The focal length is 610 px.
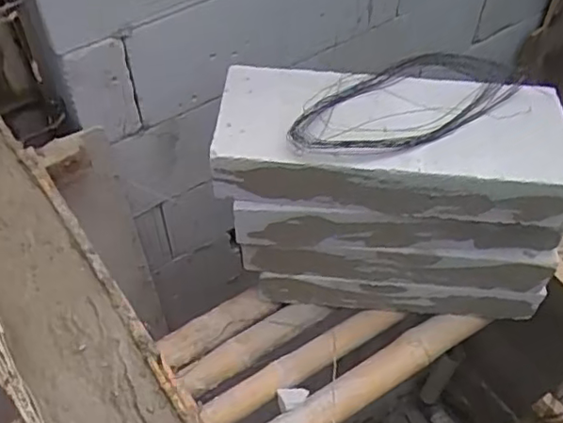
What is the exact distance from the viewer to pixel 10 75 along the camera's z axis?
1.049 meters

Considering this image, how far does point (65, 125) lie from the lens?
1.031 metres

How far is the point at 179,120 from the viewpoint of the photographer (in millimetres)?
1144

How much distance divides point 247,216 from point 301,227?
9.2 cm

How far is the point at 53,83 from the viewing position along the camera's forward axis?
3.362 ft

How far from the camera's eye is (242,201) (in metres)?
0.964

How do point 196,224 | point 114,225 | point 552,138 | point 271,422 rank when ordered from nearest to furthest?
point 552,138, point 271,422, point 114,225, point 196,224

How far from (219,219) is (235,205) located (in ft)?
1.524

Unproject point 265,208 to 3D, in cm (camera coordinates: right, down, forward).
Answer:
(-2.5, -0.4, 97.3)

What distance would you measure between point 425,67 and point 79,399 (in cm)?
71.5

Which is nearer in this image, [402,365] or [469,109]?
[469,109]

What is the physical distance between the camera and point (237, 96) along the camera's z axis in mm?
980

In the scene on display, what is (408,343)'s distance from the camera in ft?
3.775

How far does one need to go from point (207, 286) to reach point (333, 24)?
0.702m

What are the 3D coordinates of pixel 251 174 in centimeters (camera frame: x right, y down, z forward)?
(-4.4, -5.4, 91.0)

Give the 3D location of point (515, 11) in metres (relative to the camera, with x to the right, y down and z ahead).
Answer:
(0.627, -0.534, 1.660)

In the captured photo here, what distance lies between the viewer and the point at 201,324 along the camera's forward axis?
1.172 m

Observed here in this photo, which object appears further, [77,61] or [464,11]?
[464,11]

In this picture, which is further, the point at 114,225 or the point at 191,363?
the point at 114,225

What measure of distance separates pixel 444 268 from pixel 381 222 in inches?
6.66

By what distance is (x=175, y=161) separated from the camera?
1.195 metres

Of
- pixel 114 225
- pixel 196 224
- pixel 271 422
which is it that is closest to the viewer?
pixel 271 422

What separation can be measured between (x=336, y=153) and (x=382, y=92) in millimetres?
175
